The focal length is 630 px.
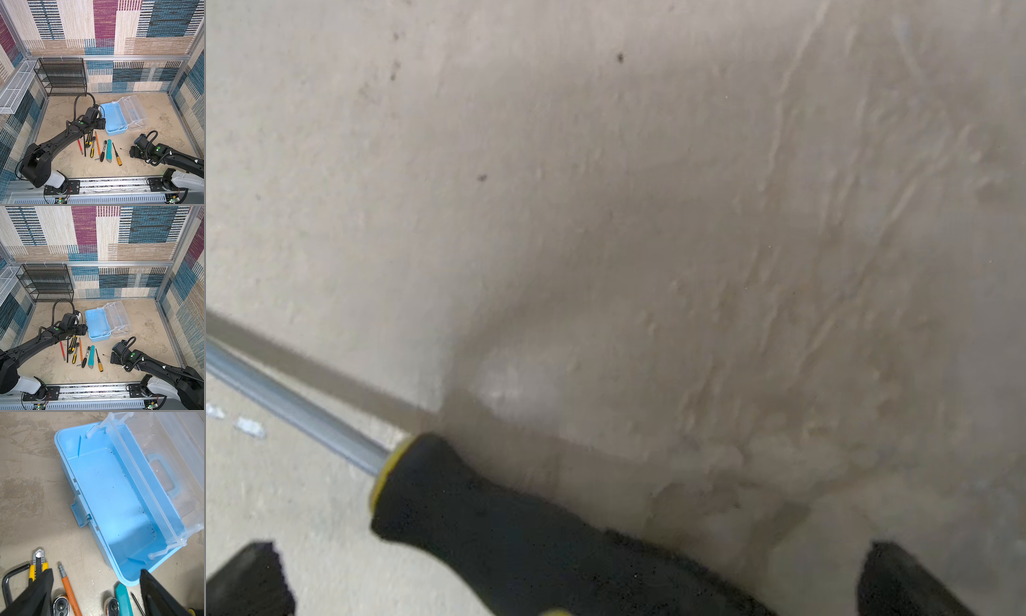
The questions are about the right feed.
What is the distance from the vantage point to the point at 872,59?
94 millimetres

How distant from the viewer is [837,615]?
0.116m

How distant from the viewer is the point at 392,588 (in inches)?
5.19

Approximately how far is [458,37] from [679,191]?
4.5cm

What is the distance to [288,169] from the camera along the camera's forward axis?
0.114m

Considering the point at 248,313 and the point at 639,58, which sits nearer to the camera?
the point at 639,58

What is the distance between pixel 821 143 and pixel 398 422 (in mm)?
89

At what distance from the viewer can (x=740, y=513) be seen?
0.115 meters

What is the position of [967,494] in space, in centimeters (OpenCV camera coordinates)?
(5.4, 2.6, 10.8)

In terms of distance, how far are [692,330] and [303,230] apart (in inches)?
2.94

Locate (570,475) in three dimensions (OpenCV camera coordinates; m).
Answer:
(-0.009, 0.027, 0.119)

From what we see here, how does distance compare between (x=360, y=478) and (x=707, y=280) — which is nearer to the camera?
(x=707, y=280)

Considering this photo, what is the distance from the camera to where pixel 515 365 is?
0.380 ft

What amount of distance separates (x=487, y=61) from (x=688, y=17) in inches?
1.35

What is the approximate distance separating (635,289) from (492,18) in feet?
0.162

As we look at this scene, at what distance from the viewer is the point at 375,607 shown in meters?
0.134

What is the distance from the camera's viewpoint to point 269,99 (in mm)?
112

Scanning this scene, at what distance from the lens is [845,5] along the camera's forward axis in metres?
0.093

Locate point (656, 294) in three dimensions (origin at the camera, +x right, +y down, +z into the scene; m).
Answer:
(0.006, -0.003, 0.108)
